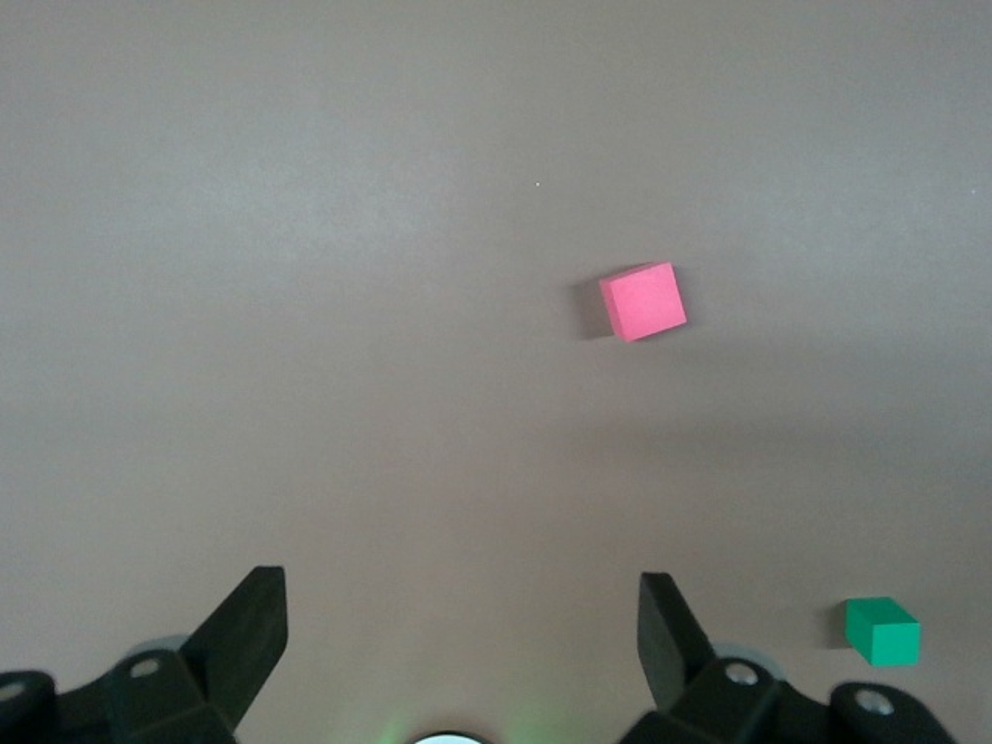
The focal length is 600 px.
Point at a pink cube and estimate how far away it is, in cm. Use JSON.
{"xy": [642, 295], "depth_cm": 56.3}
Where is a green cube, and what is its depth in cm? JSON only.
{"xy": [884, 631], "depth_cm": 63.1}
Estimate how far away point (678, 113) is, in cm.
58.7
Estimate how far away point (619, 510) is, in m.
0.663
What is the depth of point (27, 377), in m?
0.645
